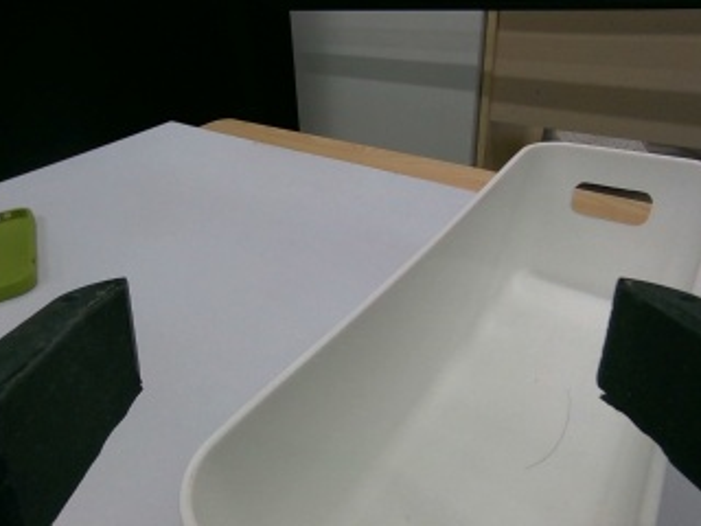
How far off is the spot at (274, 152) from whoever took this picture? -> 57.8 centimetres
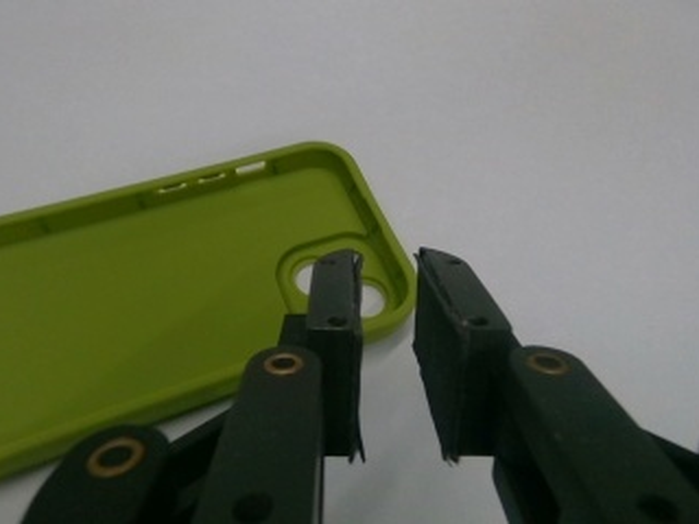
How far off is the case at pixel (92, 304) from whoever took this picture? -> 14.4 centimetres
